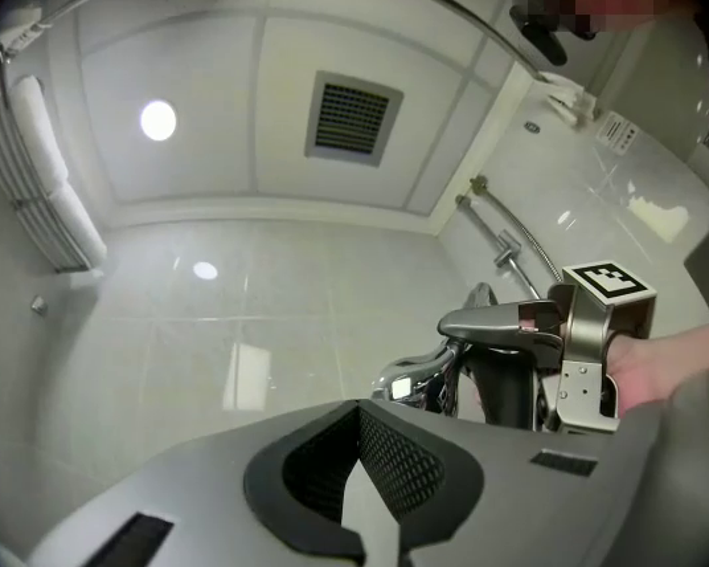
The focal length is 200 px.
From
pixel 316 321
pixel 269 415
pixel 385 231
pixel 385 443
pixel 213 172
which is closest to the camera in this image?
pixel 385 443

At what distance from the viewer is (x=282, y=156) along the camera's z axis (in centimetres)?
58.3

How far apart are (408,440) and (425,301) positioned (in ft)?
2.011

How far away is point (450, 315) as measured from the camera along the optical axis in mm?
171

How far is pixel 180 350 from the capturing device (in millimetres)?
356

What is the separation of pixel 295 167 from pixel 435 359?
2.327ft

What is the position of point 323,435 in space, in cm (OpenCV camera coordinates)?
(-1.3, 6.3, 6.9)

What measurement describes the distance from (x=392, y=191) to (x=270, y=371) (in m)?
0.754

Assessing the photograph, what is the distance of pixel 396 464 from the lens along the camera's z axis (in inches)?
2.53

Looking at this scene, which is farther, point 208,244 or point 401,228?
point 401,228

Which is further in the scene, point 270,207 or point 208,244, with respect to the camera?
point 270,207

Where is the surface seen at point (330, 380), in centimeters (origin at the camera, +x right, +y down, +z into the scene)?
(-5.5, 21.6, 41.1)

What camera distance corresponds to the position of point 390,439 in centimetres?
7.1

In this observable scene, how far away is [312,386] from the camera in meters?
0.395

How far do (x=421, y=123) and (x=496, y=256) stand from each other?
0.523 meters

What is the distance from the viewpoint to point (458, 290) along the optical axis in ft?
2.355

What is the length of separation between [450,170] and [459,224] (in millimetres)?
229

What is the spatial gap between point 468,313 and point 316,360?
366mm

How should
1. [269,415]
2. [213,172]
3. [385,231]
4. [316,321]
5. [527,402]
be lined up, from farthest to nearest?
[385,231] > [213,172] > [316,321] > [269,415] > [527,402]

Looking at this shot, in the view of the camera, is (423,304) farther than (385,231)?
No

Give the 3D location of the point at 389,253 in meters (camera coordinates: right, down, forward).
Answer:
(0.130, -0.112, 0.737)

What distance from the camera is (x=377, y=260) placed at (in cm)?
69.8

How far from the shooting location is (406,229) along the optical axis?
0.864 metres
